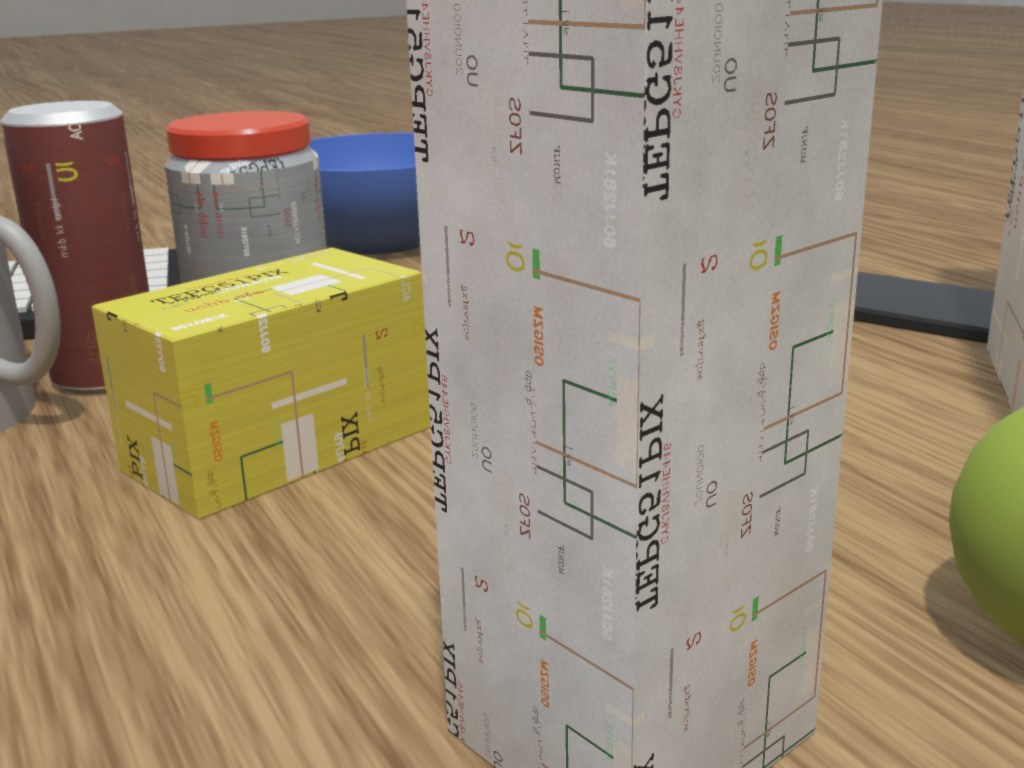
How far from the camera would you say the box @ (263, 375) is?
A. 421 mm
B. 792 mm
A
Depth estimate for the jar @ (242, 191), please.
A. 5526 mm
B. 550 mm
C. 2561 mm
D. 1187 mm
B
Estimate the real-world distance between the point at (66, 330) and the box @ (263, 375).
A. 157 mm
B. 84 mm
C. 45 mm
A
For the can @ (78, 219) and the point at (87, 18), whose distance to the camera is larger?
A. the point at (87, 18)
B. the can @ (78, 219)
A
